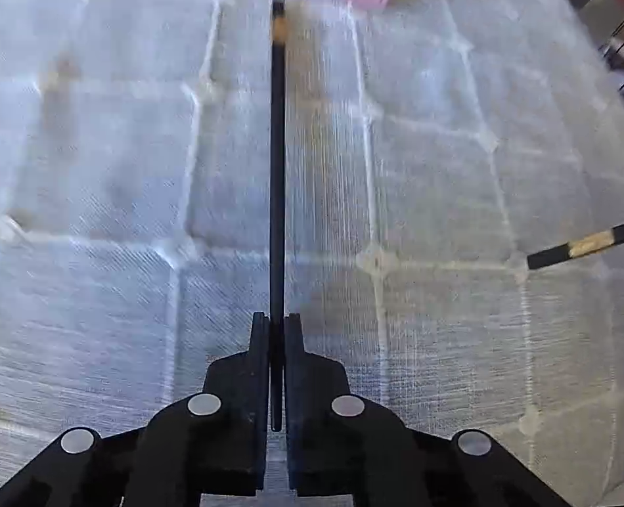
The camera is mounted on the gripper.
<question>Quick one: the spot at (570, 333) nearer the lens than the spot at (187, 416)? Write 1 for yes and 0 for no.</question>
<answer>0</answer>
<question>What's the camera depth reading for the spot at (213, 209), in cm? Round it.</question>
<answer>15 centimetres</answer>
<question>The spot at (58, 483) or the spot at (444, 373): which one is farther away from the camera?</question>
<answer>The spot at (444, 373)</answer>
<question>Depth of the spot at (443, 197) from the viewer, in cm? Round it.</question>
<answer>17 centimetres</answer>
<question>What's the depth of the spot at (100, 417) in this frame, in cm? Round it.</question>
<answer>11 centimetres</answer>
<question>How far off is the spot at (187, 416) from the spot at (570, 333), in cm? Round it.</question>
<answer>18 centimetres</answer>
